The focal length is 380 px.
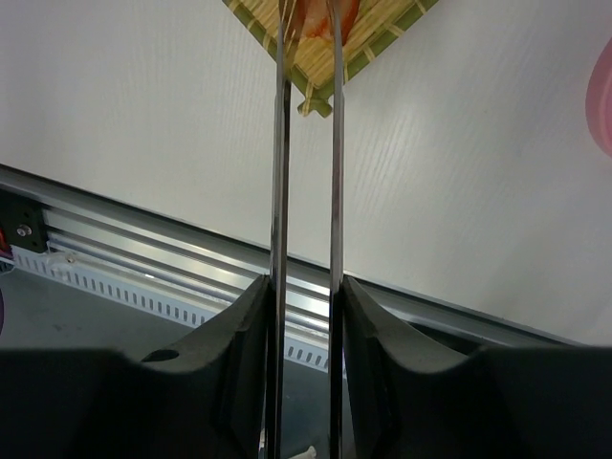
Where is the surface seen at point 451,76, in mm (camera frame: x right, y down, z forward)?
(94, -104, 247)

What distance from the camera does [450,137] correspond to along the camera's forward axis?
0.883 feet

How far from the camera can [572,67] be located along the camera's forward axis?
0.752 ft

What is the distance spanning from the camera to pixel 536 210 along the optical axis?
0.286 metres

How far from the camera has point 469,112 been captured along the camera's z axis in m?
0.257

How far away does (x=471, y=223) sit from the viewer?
303 millimetres

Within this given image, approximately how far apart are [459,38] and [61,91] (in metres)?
0.318

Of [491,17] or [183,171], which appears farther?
[183,171]

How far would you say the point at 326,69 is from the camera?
0.807 ft

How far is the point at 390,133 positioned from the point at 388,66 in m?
0.047

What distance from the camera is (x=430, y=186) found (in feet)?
0.963

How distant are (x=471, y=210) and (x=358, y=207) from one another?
9.1 centimetres

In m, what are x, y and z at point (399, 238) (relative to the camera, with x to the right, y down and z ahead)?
(0.078, 0.004, 0.326)

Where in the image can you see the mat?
(382, 38)

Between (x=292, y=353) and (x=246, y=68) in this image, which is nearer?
(x=246, y=68)

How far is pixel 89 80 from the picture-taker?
1.004ft

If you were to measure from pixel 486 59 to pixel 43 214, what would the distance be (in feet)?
1.468

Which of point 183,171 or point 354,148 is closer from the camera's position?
point 354,148
